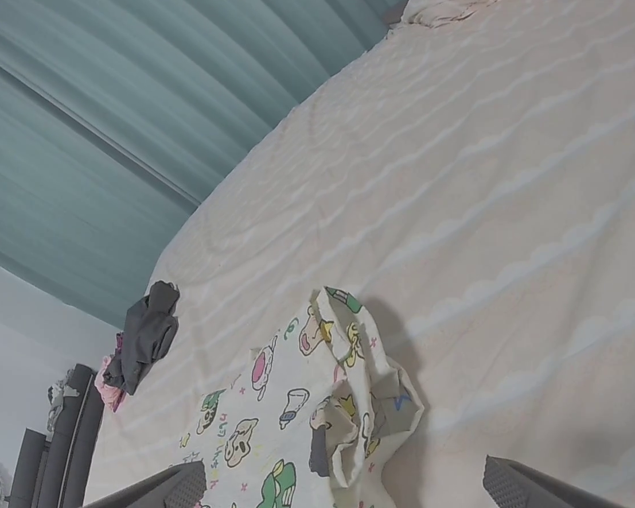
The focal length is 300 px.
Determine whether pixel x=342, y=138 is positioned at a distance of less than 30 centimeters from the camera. no
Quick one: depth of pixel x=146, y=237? 185.0 centimeters
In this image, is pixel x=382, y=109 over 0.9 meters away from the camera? no
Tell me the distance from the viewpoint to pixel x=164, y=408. 47.6 centimeters
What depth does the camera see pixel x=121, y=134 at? 143.5 centimeters
